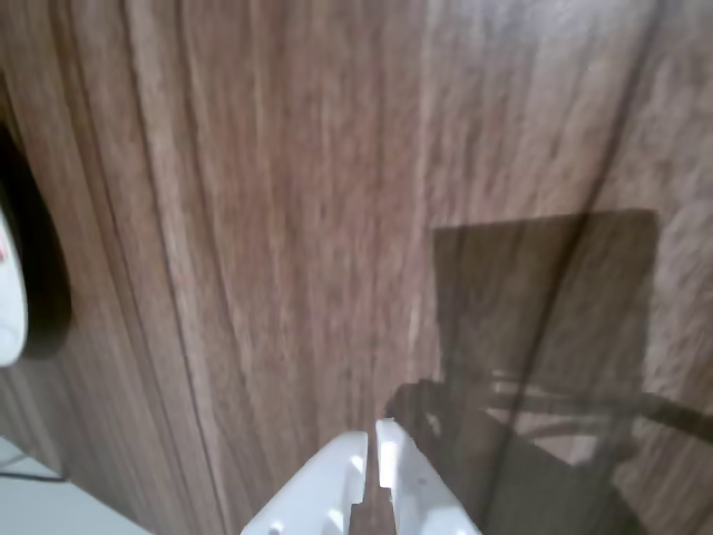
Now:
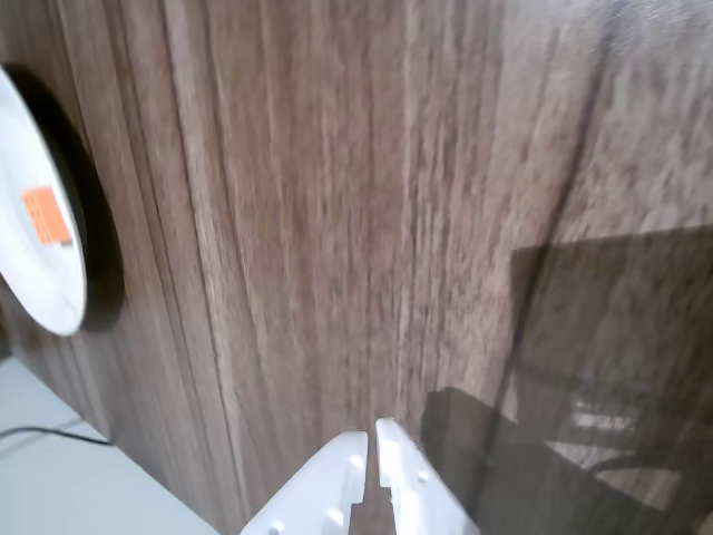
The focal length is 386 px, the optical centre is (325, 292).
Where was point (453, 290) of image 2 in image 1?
[470, 294]
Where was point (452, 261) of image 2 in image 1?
[470, 264]
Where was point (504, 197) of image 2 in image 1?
[530, 196]
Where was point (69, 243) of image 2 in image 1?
[2, 259]
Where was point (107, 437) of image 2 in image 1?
[58, 472]
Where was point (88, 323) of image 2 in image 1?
[28, 350]
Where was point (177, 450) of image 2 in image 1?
[142, 481]
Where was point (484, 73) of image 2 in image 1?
[510, 64]
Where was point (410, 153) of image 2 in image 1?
[425, 149]
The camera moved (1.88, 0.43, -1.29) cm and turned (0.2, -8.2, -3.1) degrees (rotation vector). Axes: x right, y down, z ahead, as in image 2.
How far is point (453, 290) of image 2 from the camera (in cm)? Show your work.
In image 1: (470, 294)
Lens distortion: small
Without the rotation = (470, 294) rotated by (-0.2, 8.2, 3.1) degrees = (537, 305)
Shift in x = 537 - 453 = 84 px
Pixels from centre = 537 - 325 = 212 px
Depth = (focal length * move right - pixels from centre * move ahead) / shift = (386 * 1.88 - 212 * (-1.29)) / 84 = (725.68 - (-273.48)) / 84 = 999.16 / 84 = 11.9 cm
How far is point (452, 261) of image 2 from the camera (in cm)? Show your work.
In image 1: (470, 264)
Lens distortion: small
Without the rotation = (470, 264) rotated by (-0.2, 8.2, 3.1) degrees = (538, 273)
Shift in x = 538 - 452 = 86 px
Pixels from centre = 538 - 325 = 213 px
Depth = (focal length * move right - pixels from centre * move ahead) / shift = (386 * 1.88 - 213 * (-1.29)) / 86 = (725.68 - (-274.77)) / 86 = 1000.45 / 86 = 11.6 cm
